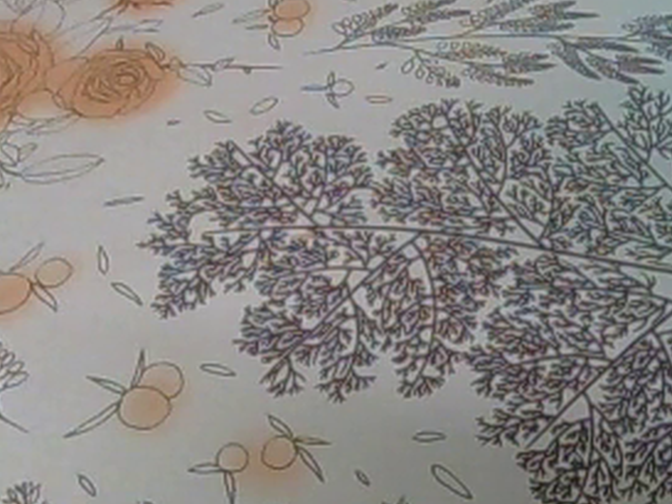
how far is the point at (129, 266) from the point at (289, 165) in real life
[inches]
1.7 inches
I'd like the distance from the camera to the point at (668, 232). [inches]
8.0 inches
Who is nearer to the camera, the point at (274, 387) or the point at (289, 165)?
The point at (274, 387)
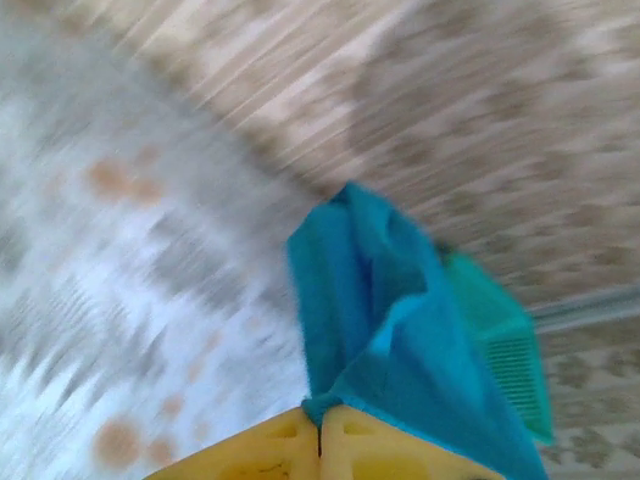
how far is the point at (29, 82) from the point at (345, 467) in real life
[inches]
18.6 inches
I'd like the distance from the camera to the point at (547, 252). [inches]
32.3 inches
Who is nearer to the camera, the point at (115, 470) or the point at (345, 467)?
The point at (345, 467)
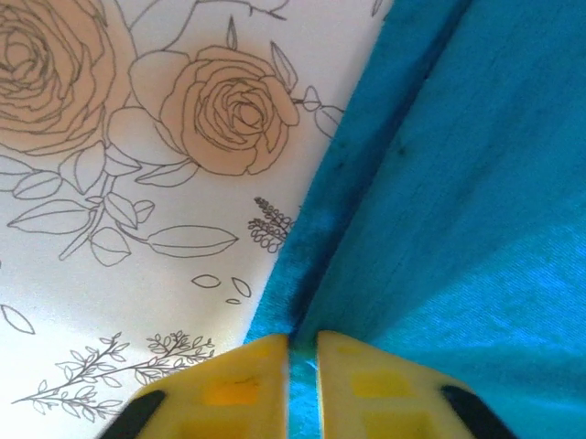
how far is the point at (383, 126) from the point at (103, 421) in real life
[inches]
4.3 inches
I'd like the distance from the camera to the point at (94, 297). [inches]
3.4 inches
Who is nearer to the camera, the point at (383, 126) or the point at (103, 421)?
The point at (383, 126)
